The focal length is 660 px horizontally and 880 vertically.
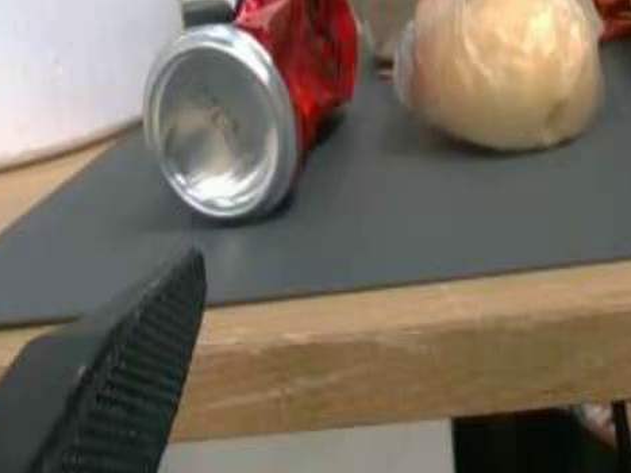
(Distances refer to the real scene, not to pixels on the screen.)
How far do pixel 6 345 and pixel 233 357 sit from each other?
7.0 cm

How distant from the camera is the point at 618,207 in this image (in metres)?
0.199

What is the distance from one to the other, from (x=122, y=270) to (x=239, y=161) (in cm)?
4.6

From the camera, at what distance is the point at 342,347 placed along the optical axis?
0.570ft

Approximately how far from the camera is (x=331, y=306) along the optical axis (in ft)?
0.610

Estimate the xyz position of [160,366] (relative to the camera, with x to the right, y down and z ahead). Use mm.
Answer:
(-23, 15, 105)

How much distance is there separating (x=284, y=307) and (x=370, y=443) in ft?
2.802

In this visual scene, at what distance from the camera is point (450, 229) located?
0.211 metres

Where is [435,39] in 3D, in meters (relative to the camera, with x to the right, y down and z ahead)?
(0.048, -0.058, 0.255)

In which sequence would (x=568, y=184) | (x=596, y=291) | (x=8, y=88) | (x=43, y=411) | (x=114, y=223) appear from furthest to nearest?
(x=8, y=88)
(x=114, y=223)
(x=568, y=184)
(x=596, y=291)
(x=43, y=411)

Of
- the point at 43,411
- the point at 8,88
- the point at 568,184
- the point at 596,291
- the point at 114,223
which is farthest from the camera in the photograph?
the point at 8,88

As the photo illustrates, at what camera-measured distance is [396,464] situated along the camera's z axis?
101.4 cm

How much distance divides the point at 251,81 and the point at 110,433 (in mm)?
144

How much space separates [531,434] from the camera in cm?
123.5

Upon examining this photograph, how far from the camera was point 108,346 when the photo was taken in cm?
9.3

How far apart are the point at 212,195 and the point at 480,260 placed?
0.323ft

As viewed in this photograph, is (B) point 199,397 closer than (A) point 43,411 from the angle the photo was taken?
No

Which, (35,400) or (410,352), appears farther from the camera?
(410,352)

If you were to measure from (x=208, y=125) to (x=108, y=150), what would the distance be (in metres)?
0.154

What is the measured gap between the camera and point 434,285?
183 millimetres

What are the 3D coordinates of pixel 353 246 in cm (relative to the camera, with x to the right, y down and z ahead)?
(1.3, 0.2, 21.2)

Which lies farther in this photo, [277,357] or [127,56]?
[127,56]

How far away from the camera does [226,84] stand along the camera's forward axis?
22.6 centimetres
